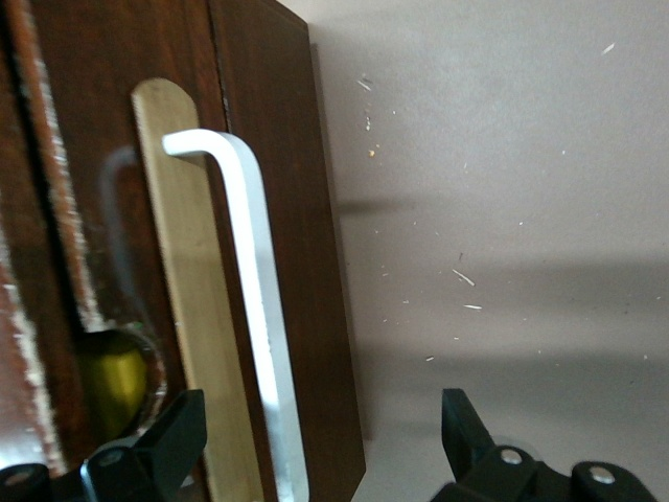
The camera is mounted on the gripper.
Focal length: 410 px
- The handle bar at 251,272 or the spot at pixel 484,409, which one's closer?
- The handle bar at 251,272 is in front.
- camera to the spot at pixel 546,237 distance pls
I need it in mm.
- It's roughly 244 millimeters from the lens.
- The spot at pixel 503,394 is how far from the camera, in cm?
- Close to 27.3 centimeters.
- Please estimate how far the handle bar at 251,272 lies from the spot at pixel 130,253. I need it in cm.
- Around 4.1 centimeters, point to point.
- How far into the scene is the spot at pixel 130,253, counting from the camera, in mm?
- Its depth is about 135 millimeters.
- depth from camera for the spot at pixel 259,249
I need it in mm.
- 144 millimeters.
